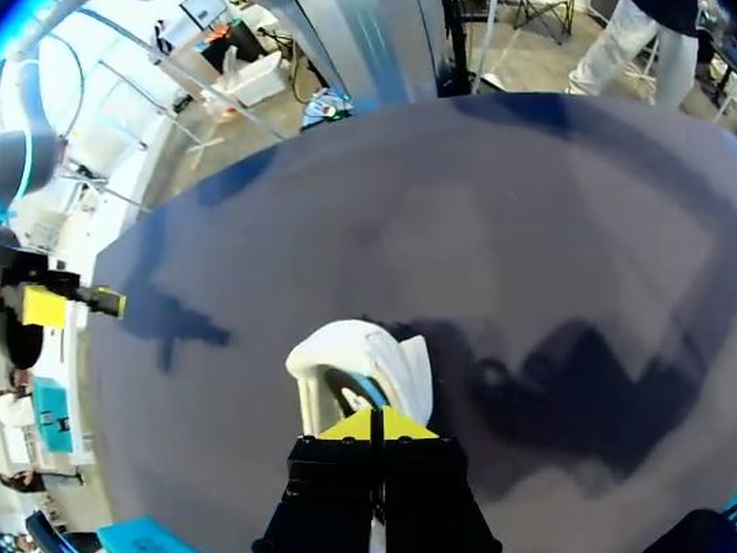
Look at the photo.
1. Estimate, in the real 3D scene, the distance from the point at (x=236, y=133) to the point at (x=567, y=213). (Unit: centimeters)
204.8 cm.
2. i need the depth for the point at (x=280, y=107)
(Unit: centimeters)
160.4 cm.
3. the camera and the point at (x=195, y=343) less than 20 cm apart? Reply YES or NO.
NO.
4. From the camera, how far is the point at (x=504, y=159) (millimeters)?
270 mm.
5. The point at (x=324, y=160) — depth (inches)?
13.4 in.
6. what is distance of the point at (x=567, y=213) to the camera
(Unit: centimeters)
23.5 cm.
